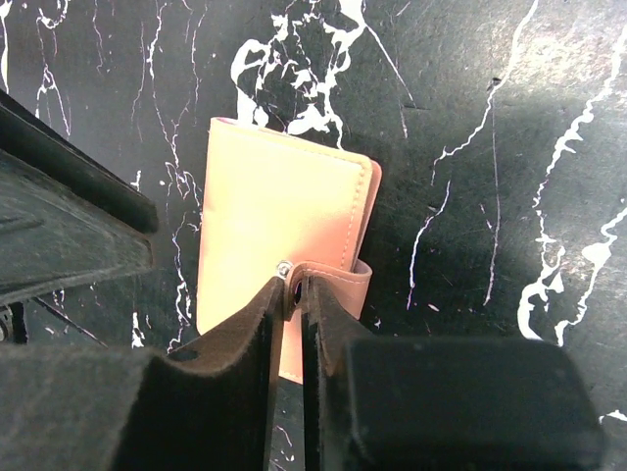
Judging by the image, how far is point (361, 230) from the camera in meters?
0.149

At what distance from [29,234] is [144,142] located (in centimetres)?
10.2

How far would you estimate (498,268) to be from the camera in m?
0.137

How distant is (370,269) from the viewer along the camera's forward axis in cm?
15.6

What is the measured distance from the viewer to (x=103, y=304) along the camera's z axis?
0.264 meters

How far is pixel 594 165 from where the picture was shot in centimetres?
11.7

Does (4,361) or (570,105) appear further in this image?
(570,105)

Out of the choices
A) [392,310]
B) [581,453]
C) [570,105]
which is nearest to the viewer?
[581,453]

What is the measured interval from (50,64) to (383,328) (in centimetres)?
24.0

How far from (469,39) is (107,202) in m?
0.139

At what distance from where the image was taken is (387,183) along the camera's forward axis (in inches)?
5.84

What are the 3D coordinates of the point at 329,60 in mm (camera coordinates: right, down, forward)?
(6, -68, 147)

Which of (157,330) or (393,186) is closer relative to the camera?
(393,186)

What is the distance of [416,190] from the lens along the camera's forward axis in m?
0.144

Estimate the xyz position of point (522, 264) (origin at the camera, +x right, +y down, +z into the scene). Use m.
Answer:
(0.073, 0.009, 0.133)

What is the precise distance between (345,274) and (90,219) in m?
0.088

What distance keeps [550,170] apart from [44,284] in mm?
165

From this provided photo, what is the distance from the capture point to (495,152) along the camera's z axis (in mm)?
129

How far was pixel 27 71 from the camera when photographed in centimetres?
23.6

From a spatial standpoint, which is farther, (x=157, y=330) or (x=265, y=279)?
(x=157, y=330)

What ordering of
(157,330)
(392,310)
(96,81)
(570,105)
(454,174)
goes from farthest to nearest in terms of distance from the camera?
(157,330), (96,81), (392,310), (454,174), (570,105)

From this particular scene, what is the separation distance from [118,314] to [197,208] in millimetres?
115

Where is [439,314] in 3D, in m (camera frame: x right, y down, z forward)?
(0.050, 0.030, 0.152)
